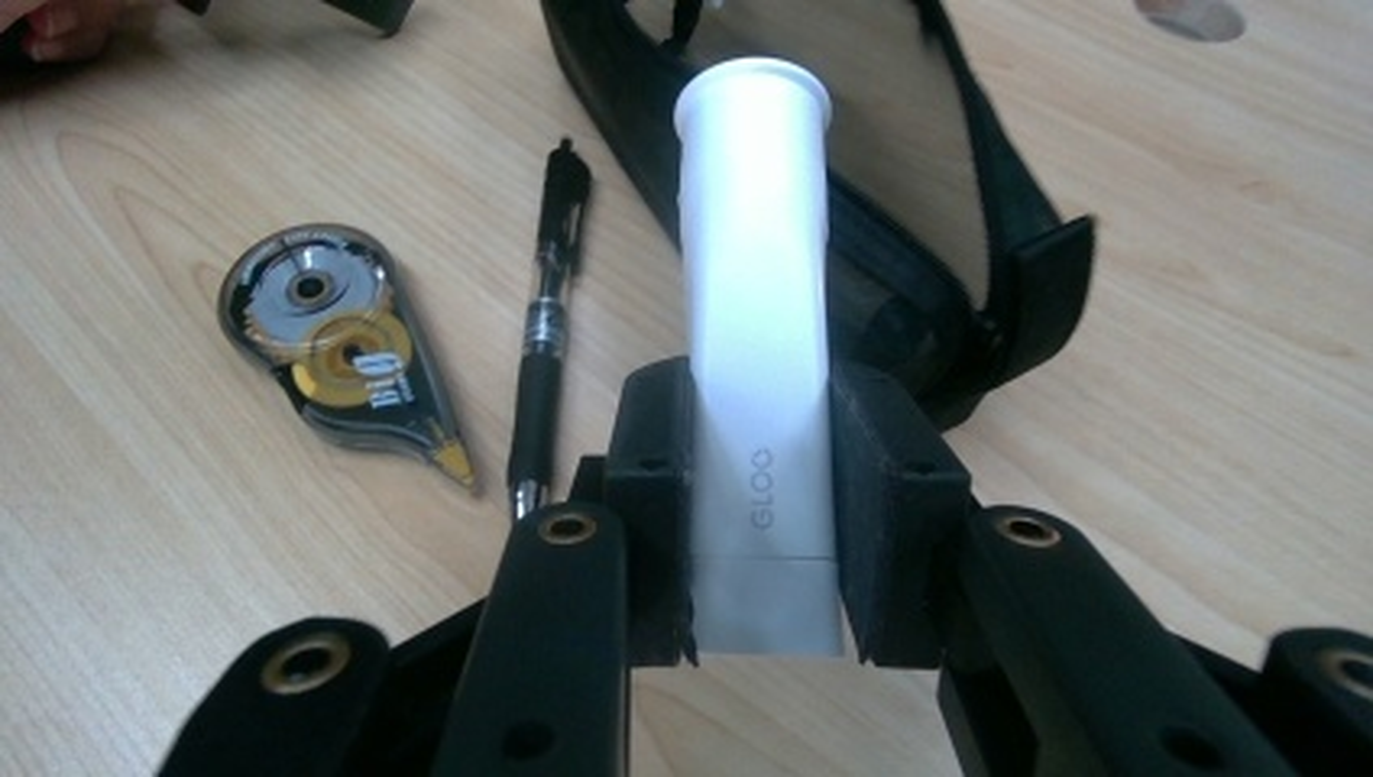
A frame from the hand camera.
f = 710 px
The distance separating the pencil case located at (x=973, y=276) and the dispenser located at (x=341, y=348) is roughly 16 centimeters.
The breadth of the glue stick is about 2 centimeters.
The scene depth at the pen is 20 centimeters.
